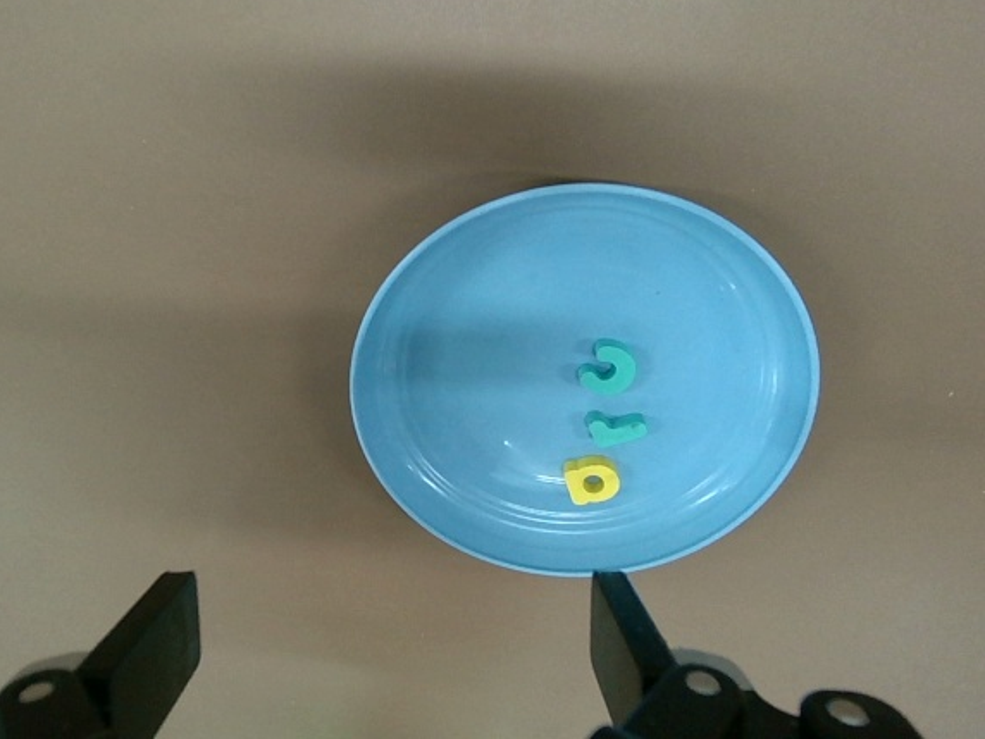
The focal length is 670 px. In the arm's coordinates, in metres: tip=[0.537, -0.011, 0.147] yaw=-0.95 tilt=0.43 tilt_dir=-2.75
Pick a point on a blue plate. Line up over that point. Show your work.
Blue plate: at (470, 402)
Spot straight below the gripper: (448, 312)
Offset right in the image ≈ 0.010 m
Offset up in the image ≈ -0.046 m
Image right, in the arm's axes = (cos(yaw), sin(yaw)) = (cos(-0.95), sin(-0.95)) = (0.582, -0.813)
Image up, in the arm's axes = (-sin(yaw), cos(yaw)) = (0.813, 0.582)
Move = offset right × image right + offset up × image up = 0.010 × (0.582, -0.813) + (-0.046) × (0.813, 0.582) = (-0.032, -0.035) m
Goal = tip + move = (0.537, -0.011) + (-0.032, -0.035) = (0.505, -0.046) m
Distance to move = √((-0.032)² + (-0.035)²) = 0.047 m
Lined up to begin with (within 0.02 m)? 0.047 ≥ 0.02, so no
